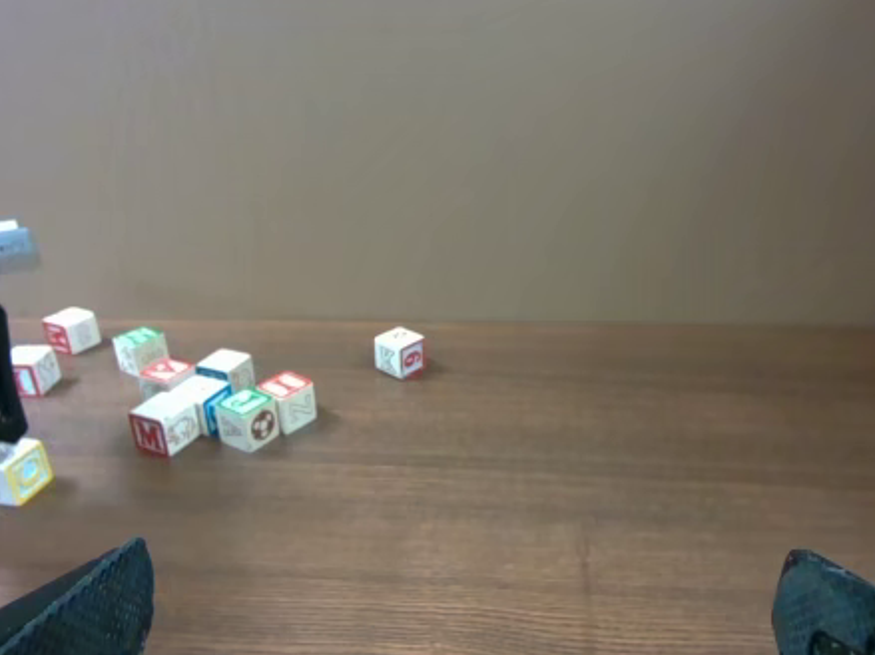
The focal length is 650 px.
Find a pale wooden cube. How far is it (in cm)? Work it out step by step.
Position in the image: (286, 387)
Edges: (280, 375), (306, 424)
Size in pixels = √((306 − 280)² + (424 − 375)²) = 55 px
True size ≈ 4.0 cm
Distance = focal length × true size / size in pixels = 650 × 4.0 / 55 = 47.3 cm
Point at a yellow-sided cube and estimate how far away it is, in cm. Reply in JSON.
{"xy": [6, 472], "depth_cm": 37.5}
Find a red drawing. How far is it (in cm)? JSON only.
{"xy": [148, 435], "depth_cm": 42.9}
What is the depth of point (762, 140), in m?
0.567
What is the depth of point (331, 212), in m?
0.599
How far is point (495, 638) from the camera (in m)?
0.303
